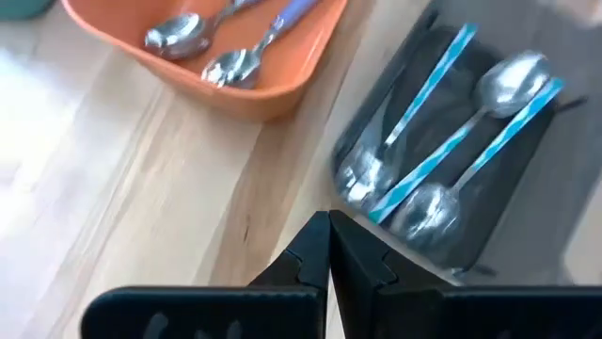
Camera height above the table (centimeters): 22.3
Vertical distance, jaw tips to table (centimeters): 11.2
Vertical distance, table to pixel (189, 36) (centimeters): 1.8
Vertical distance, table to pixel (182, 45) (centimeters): 1.7
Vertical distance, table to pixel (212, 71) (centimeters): 2.2
